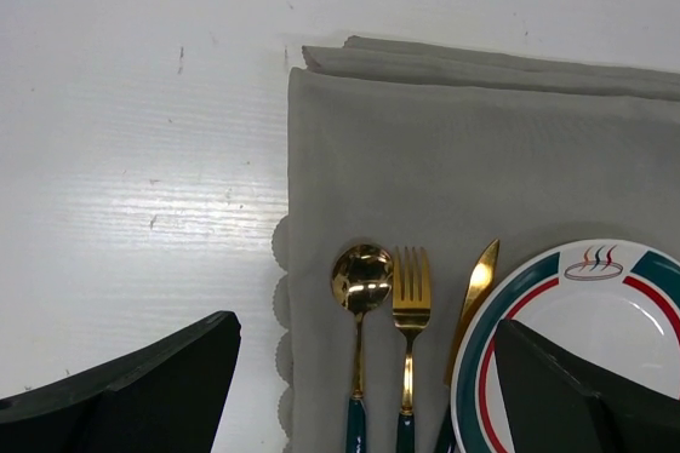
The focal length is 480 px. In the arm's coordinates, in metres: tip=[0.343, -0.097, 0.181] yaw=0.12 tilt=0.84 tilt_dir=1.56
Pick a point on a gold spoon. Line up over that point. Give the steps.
Gold spoon: at (363, 271)
Spot straight below the gripper: (341, 288)
Gap right in the picture ≈ 0.013 m
Gap up in the picture ≈ 0.010 m
Picture right, in the arm's axes = (cos(yaw), sin(yaw)) = (cos(0.12), sin(0.12)) = (0.993, 0.120)
Picture up, in the arm's axes = (-sin(yaw), cos(yaw)) = (-0.120, 0.993)
Move = gap right * picture right + gap up * picture up = 0.013 * (0.993, 0.120) + 0.010 * (-0.120, 0.993) = (0.012, 0.011) m
New position = tip + move = (0.343, -0.097) + (0.012, 0.011) = (0.355, -0.086) m
Distance to move = sqrt(0.012^2 + 0.011^2) = 0.016 m
Lined up already (within 0.02 m)? 0.016 < 0.02, so yes
